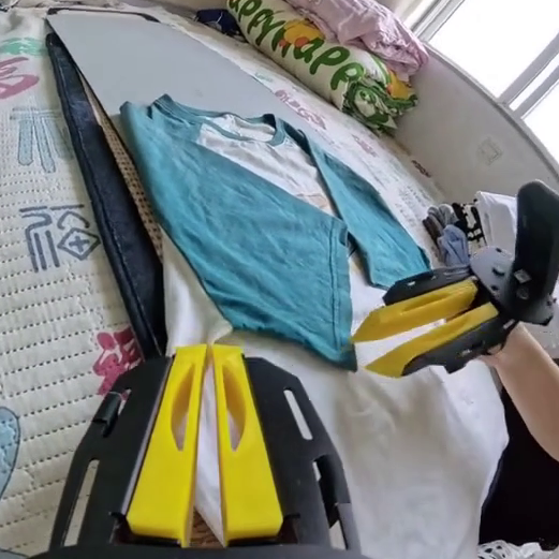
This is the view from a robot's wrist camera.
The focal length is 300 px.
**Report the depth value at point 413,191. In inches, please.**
56.1 inches

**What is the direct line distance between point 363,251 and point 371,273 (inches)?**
1.8 inches

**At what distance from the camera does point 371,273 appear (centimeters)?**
50.6 centimeters

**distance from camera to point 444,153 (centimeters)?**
196.6 centimeters

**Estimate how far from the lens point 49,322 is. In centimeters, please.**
21.7 centimeters

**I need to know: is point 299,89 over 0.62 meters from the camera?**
yes

